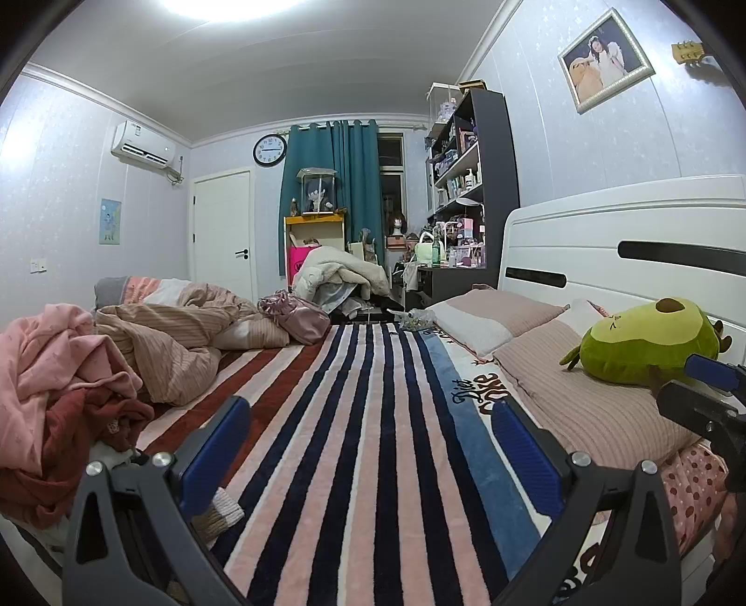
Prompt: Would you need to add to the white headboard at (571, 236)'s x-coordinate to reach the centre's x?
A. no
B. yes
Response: A

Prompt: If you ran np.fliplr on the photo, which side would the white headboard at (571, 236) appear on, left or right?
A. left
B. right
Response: A

